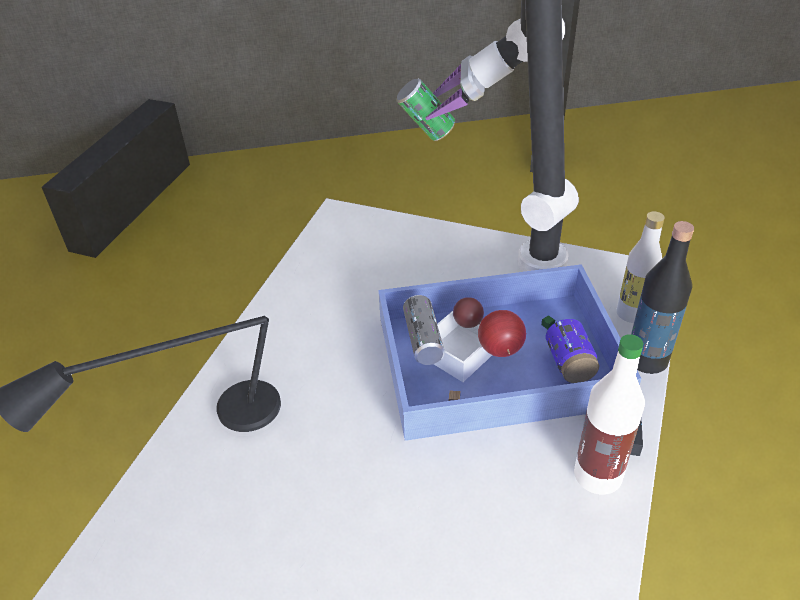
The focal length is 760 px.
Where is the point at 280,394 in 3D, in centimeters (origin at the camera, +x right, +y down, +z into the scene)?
(-21.3, 16.9, 135.2)

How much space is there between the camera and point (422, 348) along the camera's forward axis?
128.8cm

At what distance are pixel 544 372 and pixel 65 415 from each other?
5.997ft

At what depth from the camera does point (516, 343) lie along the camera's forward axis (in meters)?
1.299

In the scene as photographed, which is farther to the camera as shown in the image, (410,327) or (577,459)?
(410,327)

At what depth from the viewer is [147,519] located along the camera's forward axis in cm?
117.4

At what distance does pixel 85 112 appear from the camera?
136.92 inches

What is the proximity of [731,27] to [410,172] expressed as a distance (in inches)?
71.49

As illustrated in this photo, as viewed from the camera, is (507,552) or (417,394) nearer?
(507,552)

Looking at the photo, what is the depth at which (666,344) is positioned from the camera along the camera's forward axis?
4.308 ft

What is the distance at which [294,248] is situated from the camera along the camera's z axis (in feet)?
5.443

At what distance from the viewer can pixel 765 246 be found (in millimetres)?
3083

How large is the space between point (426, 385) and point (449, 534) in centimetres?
29.4

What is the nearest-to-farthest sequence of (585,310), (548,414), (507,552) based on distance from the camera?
(507,552) → (548,414) → (585,310)

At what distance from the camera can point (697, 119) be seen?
3840 mm

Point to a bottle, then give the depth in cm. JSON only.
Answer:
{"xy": [664, 302], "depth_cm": 124.8}

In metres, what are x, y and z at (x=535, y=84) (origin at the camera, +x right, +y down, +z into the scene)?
(0.237, -0.377, 1.324)

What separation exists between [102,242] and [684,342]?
2340mm
